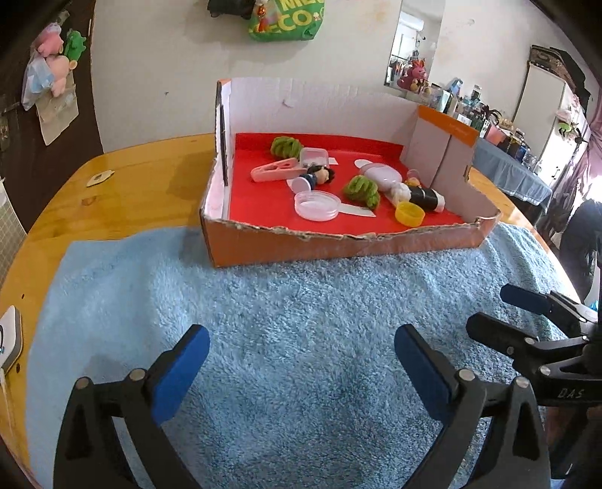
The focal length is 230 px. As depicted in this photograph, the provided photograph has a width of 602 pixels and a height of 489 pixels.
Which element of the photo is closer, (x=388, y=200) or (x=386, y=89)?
(x=388, y=200)

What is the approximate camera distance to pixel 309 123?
10.75 inches

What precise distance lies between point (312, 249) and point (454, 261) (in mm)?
149

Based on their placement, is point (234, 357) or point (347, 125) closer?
point (234, 357)

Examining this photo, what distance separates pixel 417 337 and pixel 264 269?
10.9 cm

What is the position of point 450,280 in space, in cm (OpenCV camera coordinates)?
(13.2, 1.8, 17.4)

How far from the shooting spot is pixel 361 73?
940 millimetres

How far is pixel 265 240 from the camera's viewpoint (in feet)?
0.439

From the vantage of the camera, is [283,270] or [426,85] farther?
[426,85]

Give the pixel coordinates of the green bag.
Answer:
(289, 18)

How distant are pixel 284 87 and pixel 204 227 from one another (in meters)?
0.227

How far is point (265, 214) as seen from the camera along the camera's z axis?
0.640 ft

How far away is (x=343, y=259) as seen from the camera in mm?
175

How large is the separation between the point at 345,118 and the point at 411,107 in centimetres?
10.8

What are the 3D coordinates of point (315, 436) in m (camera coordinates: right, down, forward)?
(0.007, 0.090, 0.094)

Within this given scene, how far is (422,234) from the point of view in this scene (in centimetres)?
14.7

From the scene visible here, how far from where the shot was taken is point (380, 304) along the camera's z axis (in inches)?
5.99

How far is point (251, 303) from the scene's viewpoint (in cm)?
14.2
